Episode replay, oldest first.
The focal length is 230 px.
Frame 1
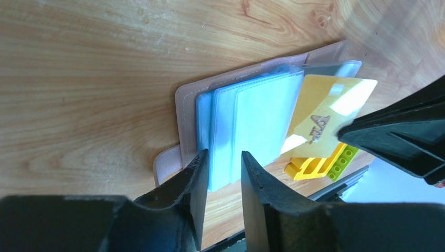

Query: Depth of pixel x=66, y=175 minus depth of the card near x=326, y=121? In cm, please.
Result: about -8.0 centimeters
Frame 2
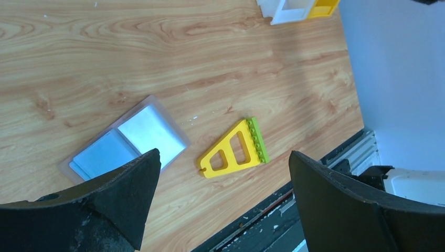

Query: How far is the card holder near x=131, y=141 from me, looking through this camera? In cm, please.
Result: about 32.8 centimeters
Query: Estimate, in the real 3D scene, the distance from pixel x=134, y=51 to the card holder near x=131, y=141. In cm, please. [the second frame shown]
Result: about 13.7 centimeters
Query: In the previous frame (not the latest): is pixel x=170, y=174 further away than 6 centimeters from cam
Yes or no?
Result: yes
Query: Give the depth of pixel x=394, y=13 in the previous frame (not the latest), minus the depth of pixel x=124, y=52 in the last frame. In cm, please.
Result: -11.8 centimeters
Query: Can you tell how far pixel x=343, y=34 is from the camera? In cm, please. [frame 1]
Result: about 18.5 centimeters
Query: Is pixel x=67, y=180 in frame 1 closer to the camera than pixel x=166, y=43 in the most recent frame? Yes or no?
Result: yes
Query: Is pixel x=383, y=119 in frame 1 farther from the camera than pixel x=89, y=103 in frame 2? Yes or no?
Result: no
